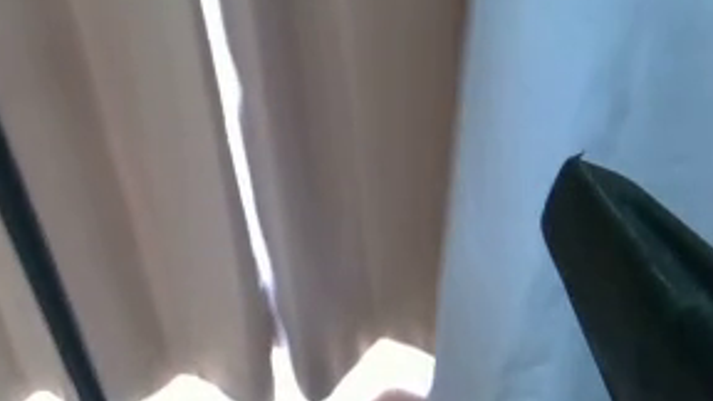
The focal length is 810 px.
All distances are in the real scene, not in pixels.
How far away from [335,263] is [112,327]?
11.02 inches

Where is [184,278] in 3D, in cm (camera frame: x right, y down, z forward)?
(-19.8, 8.8, 90.2)

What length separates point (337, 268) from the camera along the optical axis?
0.932 m

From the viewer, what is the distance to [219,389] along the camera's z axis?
1.026m

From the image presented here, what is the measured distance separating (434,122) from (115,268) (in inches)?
14.97

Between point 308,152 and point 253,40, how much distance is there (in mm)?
136

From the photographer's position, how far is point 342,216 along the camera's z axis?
2.908 ft

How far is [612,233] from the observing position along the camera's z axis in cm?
20.2

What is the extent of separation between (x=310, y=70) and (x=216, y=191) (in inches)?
6.56

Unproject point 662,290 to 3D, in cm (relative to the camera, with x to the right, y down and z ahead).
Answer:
(6.1, 1.9, 18.0)

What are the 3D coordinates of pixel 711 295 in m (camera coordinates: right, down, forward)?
(0.069, 0.019, 0.178)

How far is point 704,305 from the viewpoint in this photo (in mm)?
174

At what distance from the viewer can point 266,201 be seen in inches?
33.76

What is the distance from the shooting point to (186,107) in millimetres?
774

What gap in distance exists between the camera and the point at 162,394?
40.08 inches

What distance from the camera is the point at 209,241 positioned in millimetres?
877
